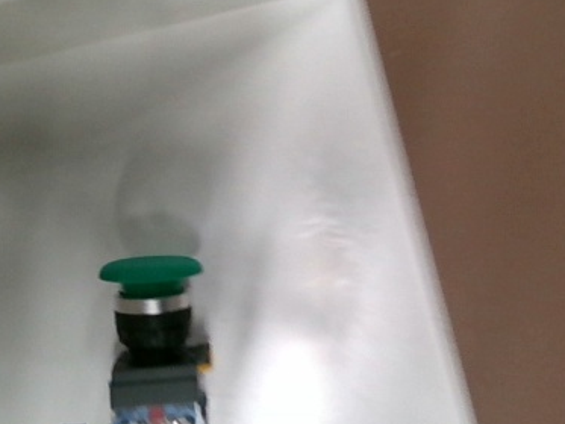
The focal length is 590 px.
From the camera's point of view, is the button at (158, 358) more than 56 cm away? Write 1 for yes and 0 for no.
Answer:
0
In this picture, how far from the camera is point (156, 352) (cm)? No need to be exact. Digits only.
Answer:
23
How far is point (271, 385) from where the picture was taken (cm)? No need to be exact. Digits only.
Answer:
26
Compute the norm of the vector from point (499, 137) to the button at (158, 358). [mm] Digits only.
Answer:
183
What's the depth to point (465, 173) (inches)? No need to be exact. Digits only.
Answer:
11
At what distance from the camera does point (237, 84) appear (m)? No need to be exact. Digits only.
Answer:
0.25
